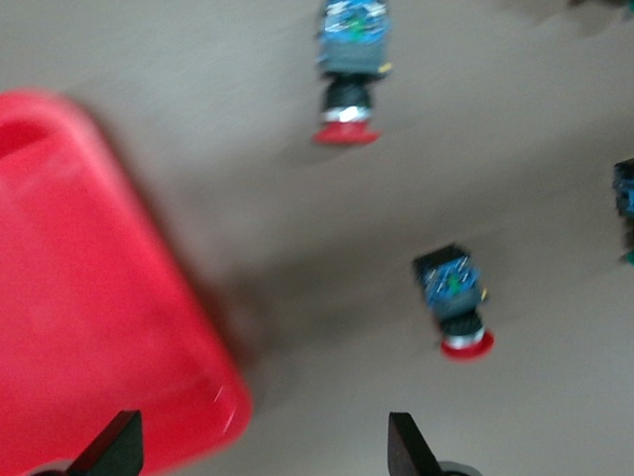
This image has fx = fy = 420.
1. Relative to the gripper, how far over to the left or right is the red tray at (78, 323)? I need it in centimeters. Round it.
left: 14 centimeters
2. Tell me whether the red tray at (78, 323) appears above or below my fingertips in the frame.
above
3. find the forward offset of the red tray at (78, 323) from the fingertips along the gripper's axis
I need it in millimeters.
131 millimeters
